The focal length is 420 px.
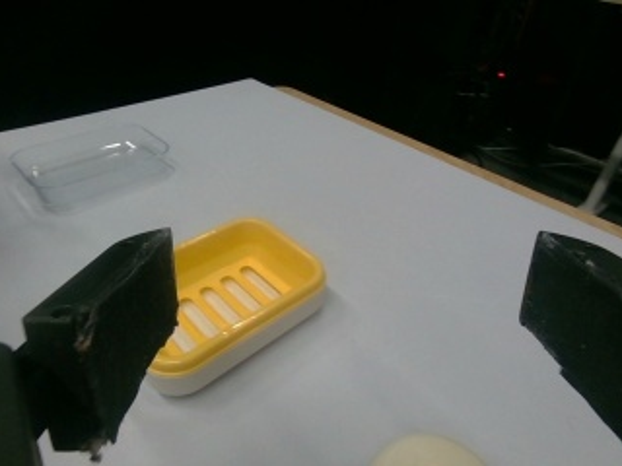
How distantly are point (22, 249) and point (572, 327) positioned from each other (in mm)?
386

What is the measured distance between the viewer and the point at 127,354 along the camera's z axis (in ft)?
0.231

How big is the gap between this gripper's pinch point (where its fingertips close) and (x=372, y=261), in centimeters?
24.7

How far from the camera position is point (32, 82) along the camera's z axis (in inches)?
27.91

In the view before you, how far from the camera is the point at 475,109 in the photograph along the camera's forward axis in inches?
75.68

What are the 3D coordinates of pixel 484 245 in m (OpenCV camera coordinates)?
(0.158, 0.012, 0.383)

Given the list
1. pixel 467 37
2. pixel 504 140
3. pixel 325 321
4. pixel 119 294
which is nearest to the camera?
pixel 119 294

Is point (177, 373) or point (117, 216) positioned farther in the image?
point (117, 216)

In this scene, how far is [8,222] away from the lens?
36.5 cm

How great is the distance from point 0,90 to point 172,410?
70.3 centimetres

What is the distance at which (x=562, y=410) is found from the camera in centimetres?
25.5

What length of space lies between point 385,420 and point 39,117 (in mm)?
784

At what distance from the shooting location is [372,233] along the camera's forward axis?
1.269ft

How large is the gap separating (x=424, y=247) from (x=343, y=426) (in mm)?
186

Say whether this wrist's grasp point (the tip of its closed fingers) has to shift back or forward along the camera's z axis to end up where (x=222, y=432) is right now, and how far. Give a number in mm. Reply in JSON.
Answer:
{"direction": "forward", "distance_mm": 119}

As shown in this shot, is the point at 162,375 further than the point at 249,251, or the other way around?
the point at 249,251

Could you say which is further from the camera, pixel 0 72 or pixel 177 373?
pixel 0 72

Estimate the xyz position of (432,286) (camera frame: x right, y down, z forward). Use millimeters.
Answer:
(96, 42, 335)

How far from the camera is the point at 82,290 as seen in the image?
0.065m

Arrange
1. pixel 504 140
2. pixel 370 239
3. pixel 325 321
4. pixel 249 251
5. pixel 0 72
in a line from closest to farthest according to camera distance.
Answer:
pixel 325 321 → pixel 249 251 → pixel 370 239 → pixel 0 72 → pixel 504 140

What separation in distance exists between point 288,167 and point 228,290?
0.209 m

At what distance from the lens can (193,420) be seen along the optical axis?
236 mm

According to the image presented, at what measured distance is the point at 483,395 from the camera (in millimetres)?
260

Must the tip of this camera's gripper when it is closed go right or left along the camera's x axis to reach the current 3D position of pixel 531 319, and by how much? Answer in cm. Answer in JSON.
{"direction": "right", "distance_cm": 3.7}

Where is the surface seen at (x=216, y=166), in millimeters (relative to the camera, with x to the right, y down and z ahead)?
(-104, -74, 468)

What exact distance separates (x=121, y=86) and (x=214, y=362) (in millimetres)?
750

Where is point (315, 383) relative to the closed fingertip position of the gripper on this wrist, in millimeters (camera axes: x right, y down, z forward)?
(-5, 86, 147)
